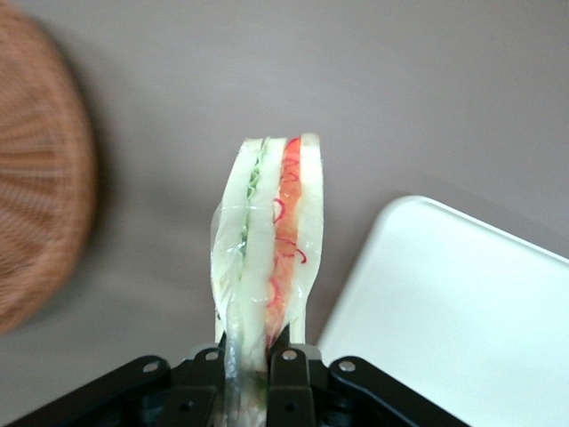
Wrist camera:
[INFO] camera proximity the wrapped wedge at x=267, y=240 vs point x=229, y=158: the wrapped wedge at x=267, y=240
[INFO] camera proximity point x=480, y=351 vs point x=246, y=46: point x=246, y=46
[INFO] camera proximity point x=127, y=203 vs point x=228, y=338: point x=228, y=338
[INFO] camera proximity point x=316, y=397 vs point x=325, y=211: point x=316, y=397
